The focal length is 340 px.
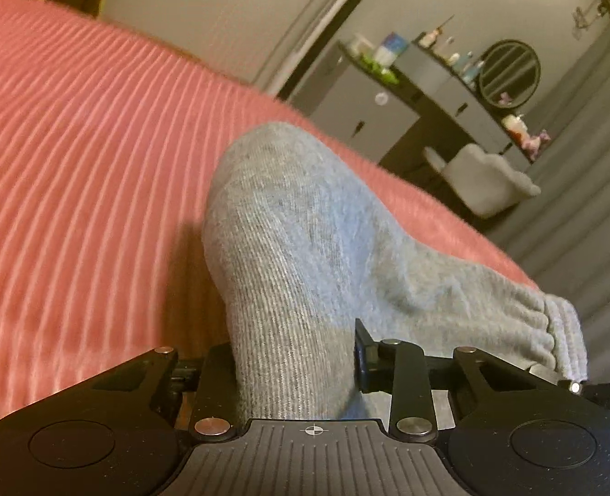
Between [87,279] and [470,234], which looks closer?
[87,279]

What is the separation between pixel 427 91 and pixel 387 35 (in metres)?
0.401

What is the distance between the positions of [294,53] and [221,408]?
1.547 metres

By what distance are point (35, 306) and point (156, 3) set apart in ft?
5.843

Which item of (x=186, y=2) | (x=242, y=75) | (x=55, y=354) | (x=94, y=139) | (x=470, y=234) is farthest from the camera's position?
(x=242, y=75)

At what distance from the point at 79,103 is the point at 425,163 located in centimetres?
161.3

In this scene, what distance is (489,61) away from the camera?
1487 millimetres

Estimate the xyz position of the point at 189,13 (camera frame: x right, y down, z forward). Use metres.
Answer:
(-0.584, -1.162, 1.346)

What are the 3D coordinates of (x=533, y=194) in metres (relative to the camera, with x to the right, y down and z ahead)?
(1.050, -0.249, 1.321)

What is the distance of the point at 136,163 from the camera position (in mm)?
235

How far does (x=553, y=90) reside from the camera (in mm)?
1585

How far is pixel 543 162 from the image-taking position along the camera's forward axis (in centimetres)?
150.8

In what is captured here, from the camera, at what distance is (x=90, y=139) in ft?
0.721

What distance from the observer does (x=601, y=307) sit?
1013 millimetres

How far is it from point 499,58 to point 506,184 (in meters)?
0.804

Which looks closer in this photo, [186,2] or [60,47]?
[60,47]

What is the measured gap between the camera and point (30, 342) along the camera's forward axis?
0.124m

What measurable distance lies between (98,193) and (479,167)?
147.1 centimetres

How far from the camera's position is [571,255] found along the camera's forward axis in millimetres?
1219

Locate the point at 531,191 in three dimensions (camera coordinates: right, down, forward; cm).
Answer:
(102.5, -25.9, 130.0)

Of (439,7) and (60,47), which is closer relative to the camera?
(60,47)

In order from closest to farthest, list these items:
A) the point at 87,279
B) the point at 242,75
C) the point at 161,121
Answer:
the point at 87,279
the point at 161,121
the point at 242,75

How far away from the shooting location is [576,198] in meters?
1.267
